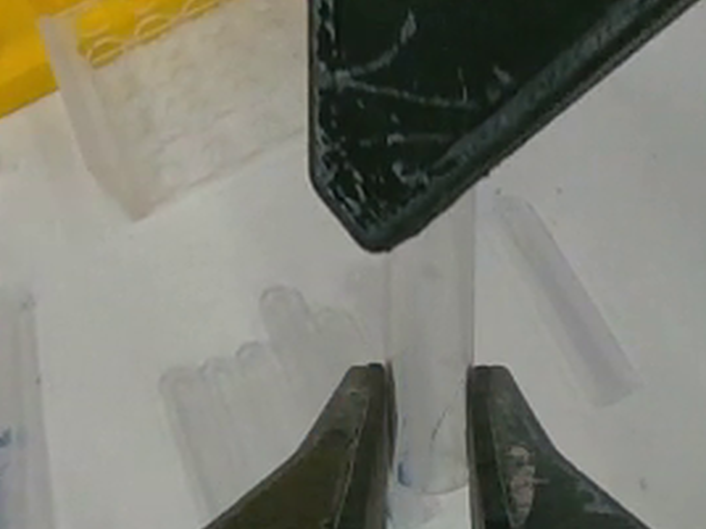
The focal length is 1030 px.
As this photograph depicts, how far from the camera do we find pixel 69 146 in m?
0.40

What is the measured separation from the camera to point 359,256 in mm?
346

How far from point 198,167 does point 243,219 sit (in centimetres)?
3.0

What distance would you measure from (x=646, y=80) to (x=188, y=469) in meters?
0.20

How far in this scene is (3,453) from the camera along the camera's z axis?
346 millimetres

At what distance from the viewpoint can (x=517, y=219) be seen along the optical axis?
337 mm

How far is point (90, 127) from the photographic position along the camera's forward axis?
0.40 m

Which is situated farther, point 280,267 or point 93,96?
point 93,96

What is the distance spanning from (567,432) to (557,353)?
1.00 inches

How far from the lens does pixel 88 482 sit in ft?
1.10

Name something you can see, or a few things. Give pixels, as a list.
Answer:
- clear tube [430,343]

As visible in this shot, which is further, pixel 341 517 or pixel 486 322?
pixel 486 322

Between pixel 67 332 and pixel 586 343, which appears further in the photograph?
pixel 67 332

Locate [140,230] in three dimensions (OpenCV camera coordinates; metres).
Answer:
(-0.075, -0.012, 0.374)

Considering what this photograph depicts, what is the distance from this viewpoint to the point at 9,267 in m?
0.38

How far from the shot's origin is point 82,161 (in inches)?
15.53

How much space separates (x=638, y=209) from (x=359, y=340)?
100mm

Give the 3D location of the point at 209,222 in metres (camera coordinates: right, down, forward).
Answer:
(-0.050, -0.015, 0.367)
